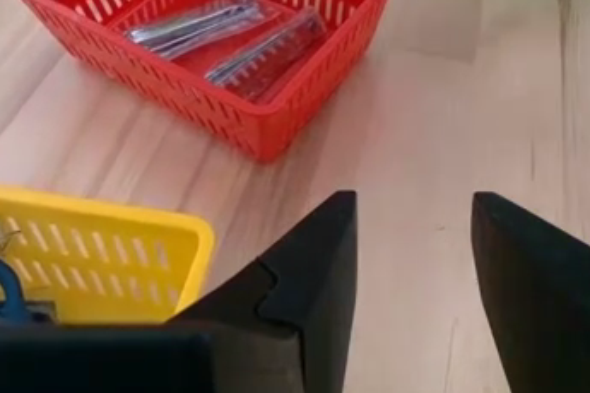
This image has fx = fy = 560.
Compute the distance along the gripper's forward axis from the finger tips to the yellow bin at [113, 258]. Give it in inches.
2.4 inches

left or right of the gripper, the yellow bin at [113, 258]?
left

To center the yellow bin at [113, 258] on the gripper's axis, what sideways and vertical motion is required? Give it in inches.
left: 3.7 inches, then down: 1.9 inches

